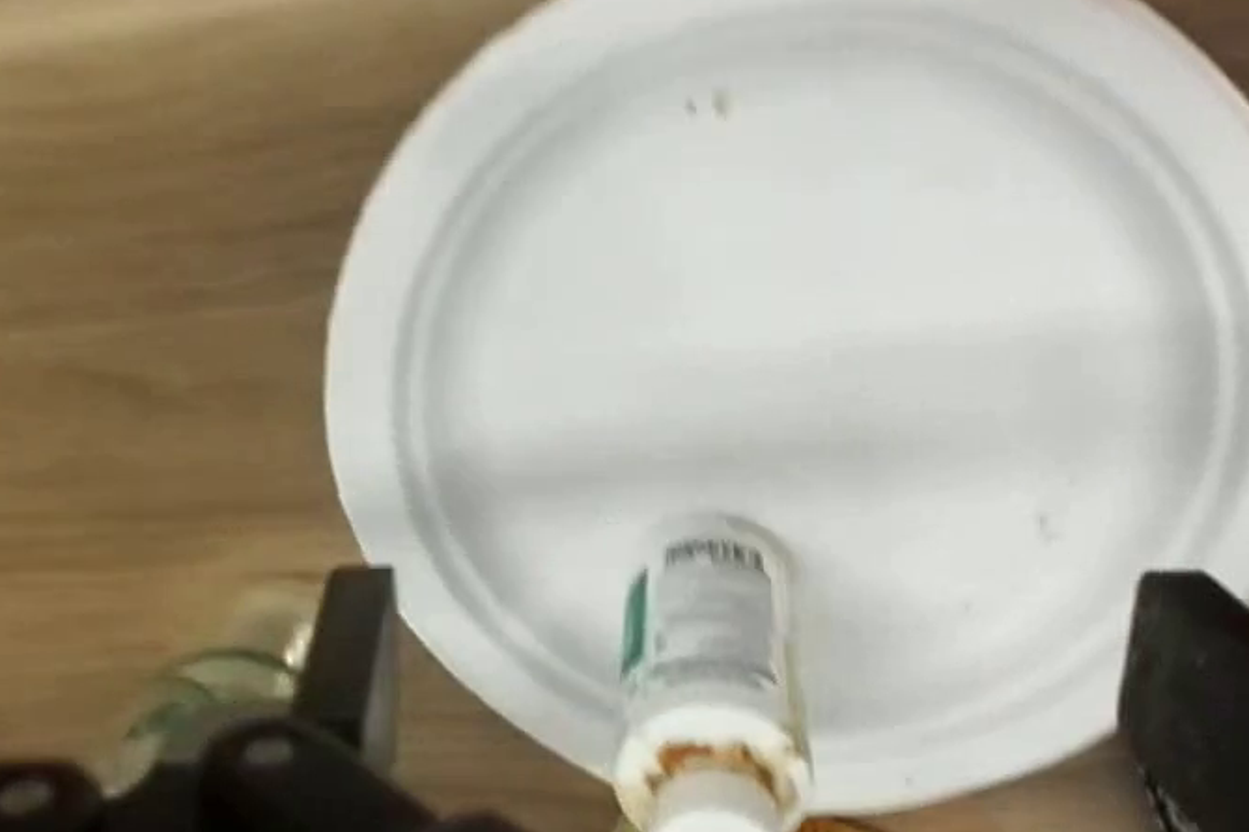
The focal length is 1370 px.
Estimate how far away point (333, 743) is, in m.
0.117
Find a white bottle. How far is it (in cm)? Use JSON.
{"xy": [714, 752], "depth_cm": 27.2}
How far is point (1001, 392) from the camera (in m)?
0.316
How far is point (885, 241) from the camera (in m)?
0.303
